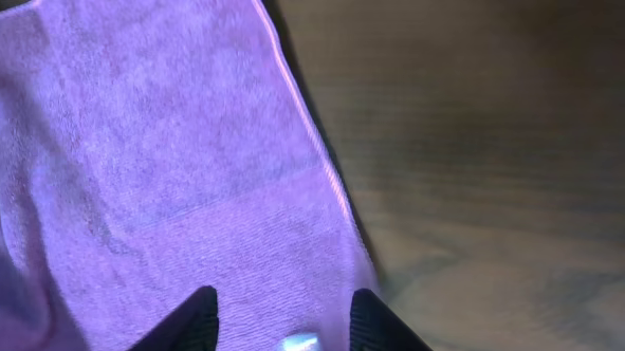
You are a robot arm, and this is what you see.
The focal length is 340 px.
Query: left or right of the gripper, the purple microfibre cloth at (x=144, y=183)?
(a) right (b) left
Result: (b) left
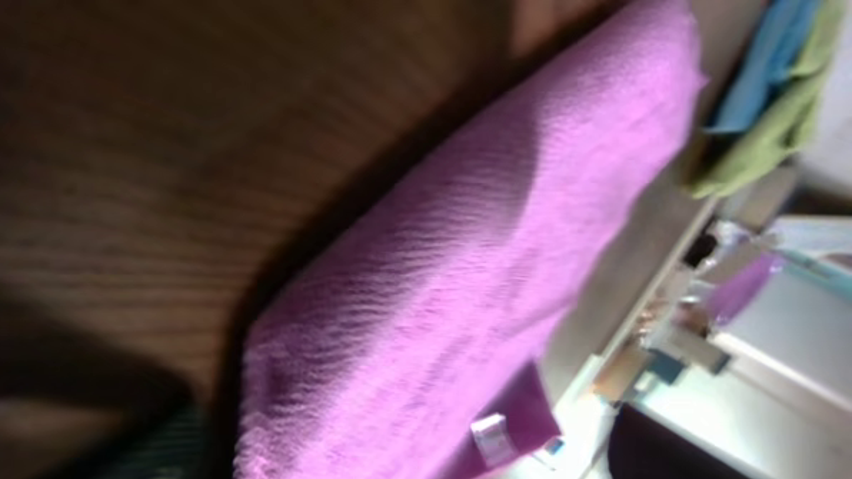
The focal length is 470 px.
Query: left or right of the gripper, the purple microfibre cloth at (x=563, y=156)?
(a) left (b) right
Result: (b) right
